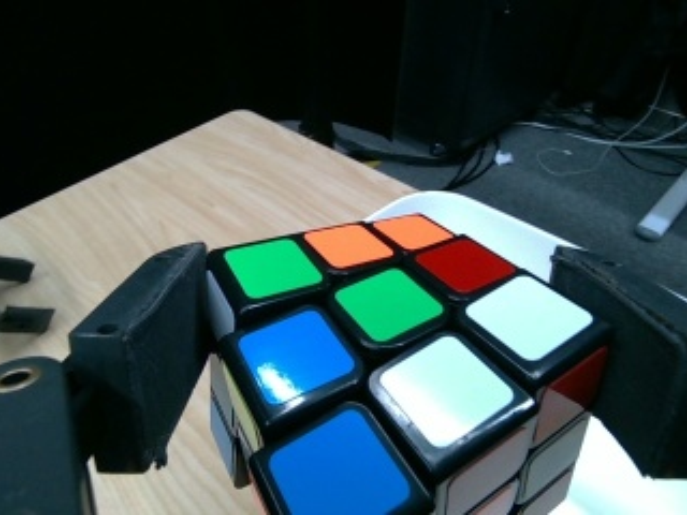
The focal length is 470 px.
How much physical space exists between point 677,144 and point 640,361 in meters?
2.070

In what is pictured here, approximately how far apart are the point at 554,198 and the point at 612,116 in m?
0.637

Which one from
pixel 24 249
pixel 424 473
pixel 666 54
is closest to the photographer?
pixel 424 473

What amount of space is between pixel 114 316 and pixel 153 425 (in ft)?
0.059

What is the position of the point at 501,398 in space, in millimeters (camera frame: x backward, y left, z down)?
(-69, -23, 21)

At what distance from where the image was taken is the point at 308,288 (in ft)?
0.279

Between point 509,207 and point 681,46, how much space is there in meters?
0.786

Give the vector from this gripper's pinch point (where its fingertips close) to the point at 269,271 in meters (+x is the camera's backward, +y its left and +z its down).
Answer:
(0.024, 0.022, -0.004)

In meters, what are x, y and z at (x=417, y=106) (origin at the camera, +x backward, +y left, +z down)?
(-1.614, -0.255, -0.524)

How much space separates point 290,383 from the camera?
0.230 ft

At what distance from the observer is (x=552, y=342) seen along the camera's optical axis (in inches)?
2.99

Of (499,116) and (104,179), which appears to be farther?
(499,116)

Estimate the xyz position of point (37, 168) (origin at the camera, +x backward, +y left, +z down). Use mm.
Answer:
(-1003, 667, -195)

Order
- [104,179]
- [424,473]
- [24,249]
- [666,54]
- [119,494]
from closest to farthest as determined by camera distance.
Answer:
[424,473], [119,494], [24,249], [104,179], [666,54]

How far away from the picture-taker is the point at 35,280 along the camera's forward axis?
1.537 ft

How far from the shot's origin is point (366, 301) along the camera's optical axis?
8.4 centimetres

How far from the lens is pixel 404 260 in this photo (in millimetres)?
93

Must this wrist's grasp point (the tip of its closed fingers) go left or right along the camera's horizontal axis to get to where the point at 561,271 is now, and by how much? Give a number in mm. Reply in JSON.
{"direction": "right", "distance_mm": 35}

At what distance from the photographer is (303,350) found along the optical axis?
7.5 centimetres

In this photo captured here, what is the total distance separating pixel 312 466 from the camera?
0.061 metres

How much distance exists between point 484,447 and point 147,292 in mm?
56

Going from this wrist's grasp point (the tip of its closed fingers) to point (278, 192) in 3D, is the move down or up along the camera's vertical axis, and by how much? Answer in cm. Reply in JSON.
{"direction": "up", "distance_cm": 8.5}

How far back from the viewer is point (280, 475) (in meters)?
0.060

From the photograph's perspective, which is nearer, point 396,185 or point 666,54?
point 396,185

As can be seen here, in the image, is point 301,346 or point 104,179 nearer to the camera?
point 301,346

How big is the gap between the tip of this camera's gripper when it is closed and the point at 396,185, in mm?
460

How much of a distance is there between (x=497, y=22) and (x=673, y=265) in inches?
34.10
